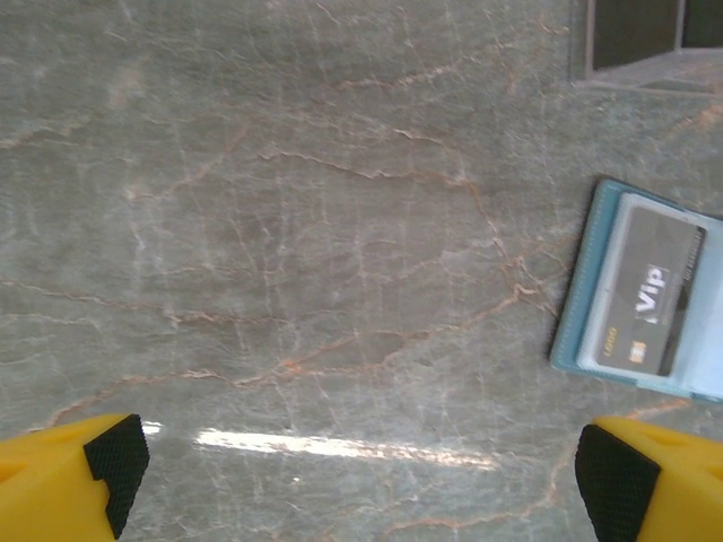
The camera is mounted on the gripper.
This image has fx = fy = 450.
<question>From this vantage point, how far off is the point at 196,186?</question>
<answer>About 198 mm.</answer>
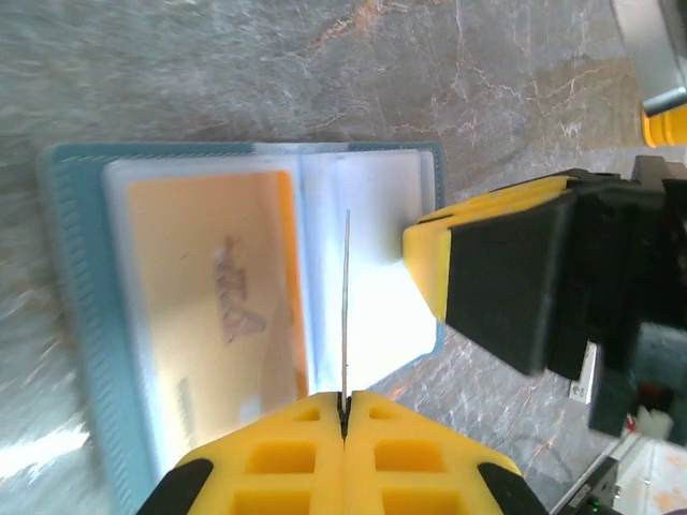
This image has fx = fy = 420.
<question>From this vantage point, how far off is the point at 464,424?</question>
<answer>About 256 mm.</answer>
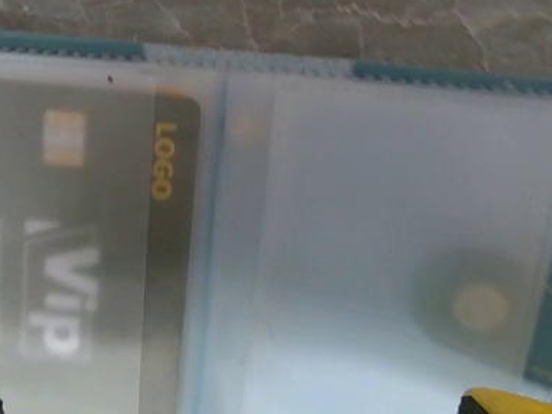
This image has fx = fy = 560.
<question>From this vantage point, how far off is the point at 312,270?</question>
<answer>About 111 mm.</answer>
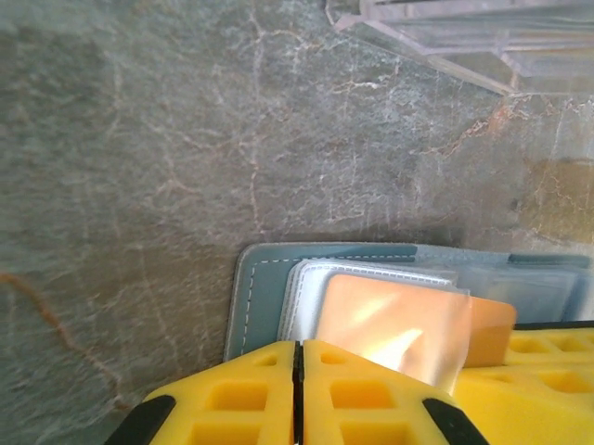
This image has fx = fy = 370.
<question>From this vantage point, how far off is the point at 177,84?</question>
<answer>About 64 mm.</answer>
